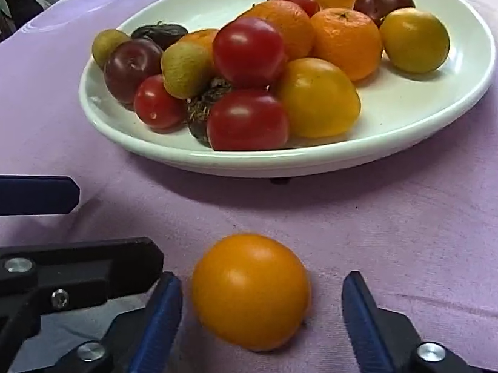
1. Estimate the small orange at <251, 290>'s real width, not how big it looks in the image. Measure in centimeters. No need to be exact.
4cm.
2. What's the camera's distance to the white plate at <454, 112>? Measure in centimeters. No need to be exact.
13cm.
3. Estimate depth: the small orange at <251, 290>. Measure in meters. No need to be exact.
0.10m.
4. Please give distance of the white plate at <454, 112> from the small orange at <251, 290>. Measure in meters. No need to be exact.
0.10m.
